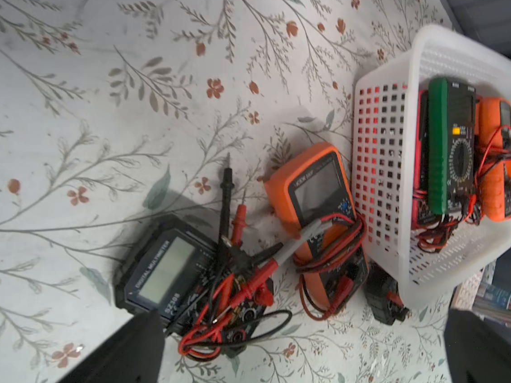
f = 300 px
Which way and how far, horizontally and vertically, to line the fingers up with the white perforated basket at (472, 43), in cm?
Answer: right: 19.1, then up: 4.0
Tell me whether the small black meter at (166, 265) sits left of the fingers.
Answer: yes
What is the separation between the fingertips and the orange multimeter at (317, 189), in cm? Leave out the unit.
Answer: 20.1
How far ahead of the fingertips, in the direction they point, is the small black meter at (166, 265), in cm? Leave out the unit.
Answer: 10.0
